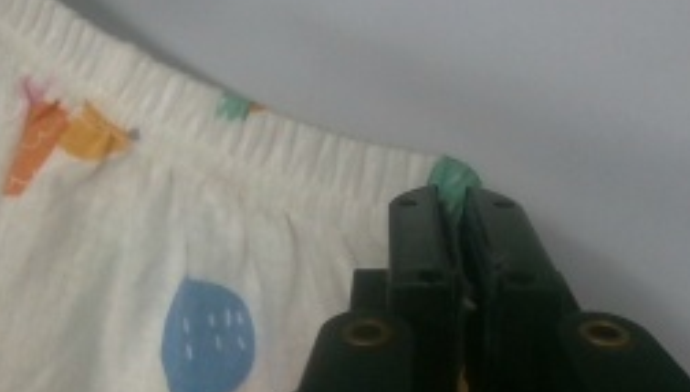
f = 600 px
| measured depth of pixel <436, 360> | 8 cm |
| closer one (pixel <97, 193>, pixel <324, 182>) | pixel <324, 182> |
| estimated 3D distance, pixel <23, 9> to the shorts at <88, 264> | 8 cm |
